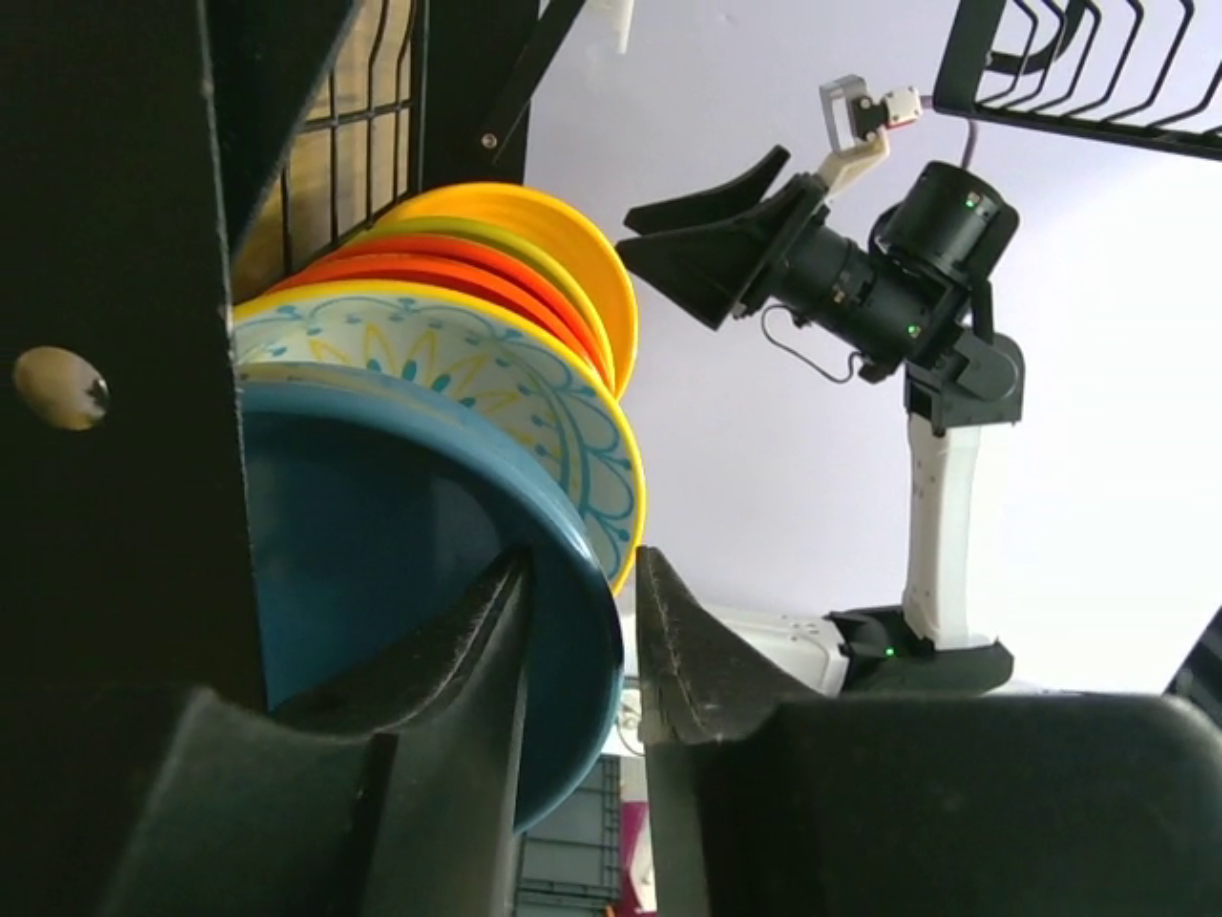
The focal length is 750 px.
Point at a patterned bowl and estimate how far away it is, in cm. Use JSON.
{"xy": [440, 339], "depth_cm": 15.6}
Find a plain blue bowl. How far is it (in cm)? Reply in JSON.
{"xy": [388, 491], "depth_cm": 15.5}
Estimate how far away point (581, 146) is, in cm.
70.6
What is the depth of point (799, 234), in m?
0.437
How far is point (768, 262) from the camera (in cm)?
44.7
